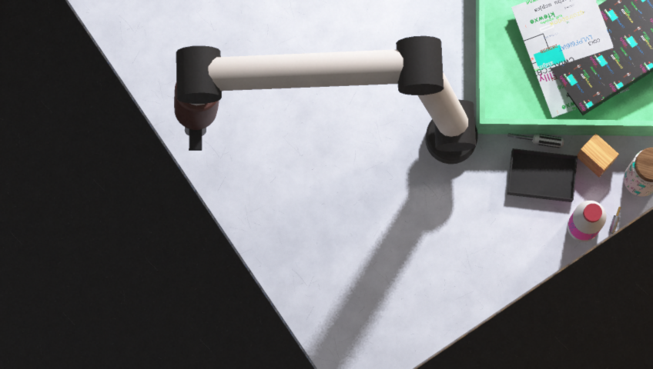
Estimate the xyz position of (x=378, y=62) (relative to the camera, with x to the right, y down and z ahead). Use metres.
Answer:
(0.077, -0.180, 2.961)

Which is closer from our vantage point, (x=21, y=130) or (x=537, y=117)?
(x=537, y=117)

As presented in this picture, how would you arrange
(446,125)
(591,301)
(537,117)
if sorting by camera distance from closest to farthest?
(446,125) → (537,117) → (591,301)

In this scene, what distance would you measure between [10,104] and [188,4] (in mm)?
754

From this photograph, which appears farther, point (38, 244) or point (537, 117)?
point (38, 244)

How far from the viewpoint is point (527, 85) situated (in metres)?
3.47

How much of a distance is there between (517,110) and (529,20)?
0.16 m

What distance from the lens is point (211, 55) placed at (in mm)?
3015

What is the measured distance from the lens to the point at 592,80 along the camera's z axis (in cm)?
342.6

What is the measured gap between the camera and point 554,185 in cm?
343.5

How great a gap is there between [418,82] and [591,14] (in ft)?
2.03

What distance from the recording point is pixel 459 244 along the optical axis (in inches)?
134.49

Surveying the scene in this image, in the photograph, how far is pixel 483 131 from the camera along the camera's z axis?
11.271ft

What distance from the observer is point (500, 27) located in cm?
349.3

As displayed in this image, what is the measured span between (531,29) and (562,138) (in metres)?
0.20

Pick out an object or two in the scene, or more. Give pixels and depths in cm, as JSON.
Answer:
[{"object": "tray", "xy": [542, 175], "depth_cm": 343.8}, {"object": "screwdriver", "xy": [542, 140], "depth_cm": 343.7}]

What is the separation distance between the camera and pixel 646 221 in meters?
4.08

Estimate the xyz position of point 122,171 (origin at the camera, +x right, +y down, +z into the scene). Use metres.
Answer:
(-0.417, -0.027, 4.091)
